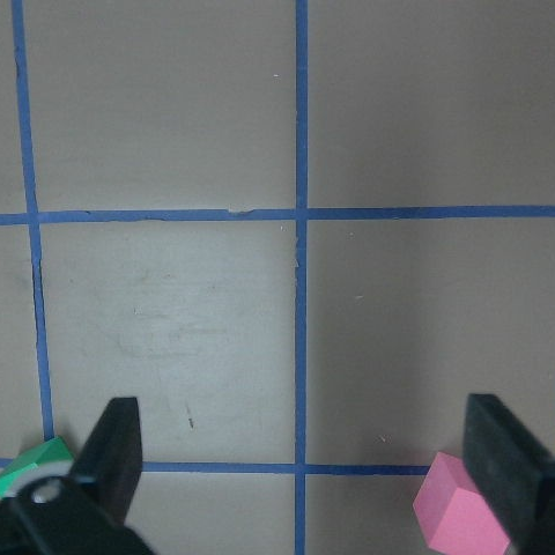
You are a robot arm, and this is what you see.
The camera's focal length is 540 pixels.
side shift to align with the green cube located at (x=53, y=451) = 21cm to the left
the pink cube located at (x=457, y=520) alignment move from the gripper's centerline = 14cm to the right, then 22cm down
the green cube located at (x=53, y=451) height off gripper centerline, wrist view = 19cm down
